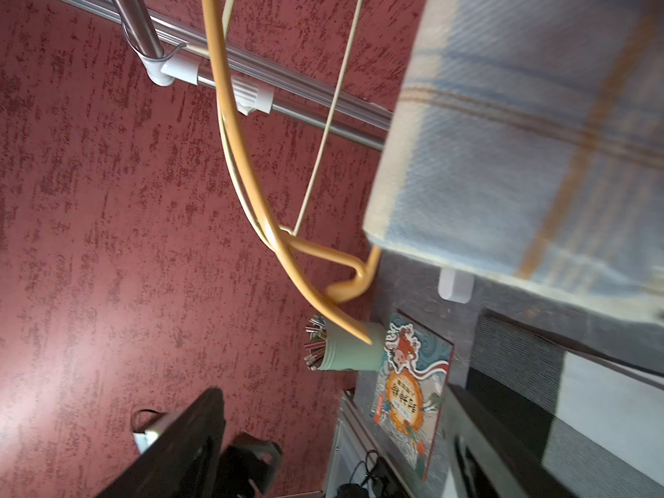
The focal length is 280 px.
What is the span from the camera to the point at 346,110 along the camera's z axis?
717 millimetres

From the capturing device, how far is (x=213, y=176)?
2.076 feet

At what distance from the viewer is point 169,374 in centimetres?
64.6

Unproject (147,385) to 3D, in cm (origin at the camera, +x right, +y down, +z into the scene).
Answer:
(-41.9, 28.8, 63.1)

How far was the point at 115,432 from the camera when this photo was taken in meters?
0.619

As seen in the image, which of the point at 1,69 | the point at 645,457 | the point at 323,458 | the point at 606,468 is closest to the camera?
the point at 645,457

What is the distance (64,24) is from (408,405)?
3.109ft

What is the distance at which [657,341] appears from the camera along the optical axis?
0.892ft

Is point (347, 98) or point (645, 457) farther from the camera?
point (347, 98)

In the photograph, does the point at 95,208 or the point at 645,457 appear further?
the point at 95,208

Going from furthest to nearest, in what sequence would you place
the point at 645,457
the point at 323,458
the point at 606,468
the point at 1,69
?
1. the point at 323,458
2. the point at 1,69
3. the point at 606,468
4. the point at 645,457

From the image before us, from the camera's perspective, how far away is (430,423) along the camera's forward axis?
50.1 cm

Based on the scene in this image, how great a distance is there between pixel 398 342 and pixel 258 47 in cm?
66.3

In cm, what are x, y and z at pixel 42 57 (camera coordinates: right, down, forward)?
(-54.3, -33.5, 50.9)

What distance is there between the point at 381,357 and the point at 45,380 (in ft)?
2.297

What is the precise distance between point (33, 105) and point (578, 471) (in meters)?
0.973

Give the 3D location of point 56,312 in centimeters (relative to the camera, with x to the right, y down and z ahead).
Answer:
(-55.7, 12.0, 55.7)

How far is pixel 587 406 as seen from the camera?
1.004 ft

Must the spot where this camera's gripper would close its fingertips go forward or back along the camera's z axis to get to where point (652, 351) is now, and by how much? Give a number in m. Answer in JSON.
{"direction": "forward", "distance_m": 0.179}

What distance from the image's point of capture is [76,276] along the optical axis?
563mm

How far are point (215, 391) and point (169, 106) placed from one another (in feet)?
2.199

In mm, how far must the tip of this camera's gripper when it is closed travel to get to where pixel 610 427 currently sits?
359

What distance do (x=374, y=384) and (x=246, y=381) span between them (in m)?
0.322

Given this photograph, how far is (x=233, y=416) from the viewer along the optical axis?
70.9cm

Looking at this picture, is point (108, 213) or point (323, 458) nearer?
point (108, 213)

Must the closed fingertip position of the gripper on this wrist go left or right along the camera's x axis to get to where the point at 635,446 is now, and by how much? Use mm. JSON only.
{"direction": "right", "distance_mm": 286}

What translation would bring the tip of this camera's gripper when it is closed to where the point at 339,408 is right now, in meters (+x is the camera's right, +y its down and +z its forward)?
(0.022, 0.379, 0.717)
